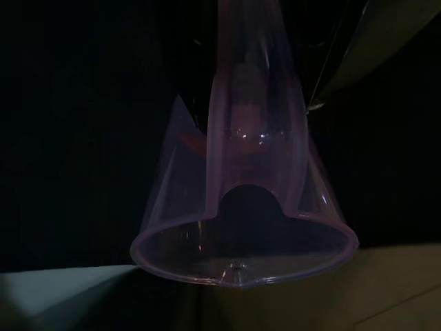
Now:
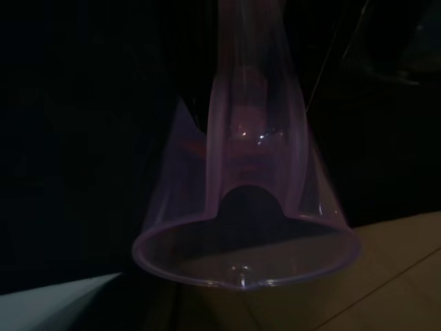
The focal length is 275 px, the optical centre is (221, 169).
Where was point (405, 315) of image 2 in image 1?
out of view
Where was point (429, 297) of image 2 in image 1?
out of view
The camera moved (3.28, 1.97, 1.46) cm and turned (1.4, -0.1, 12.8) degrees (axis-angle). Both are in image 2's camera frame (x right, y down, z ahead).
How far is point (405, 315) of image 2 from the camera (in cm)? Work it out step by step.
Same point in image 1: out of view, so can't triangulate
Depth ≈ 77.2 cm
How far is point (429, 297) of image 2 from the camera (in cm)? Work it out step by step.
Same point in image 1: out of view, so can't triangulate
Depth ≈ 77.3 cm
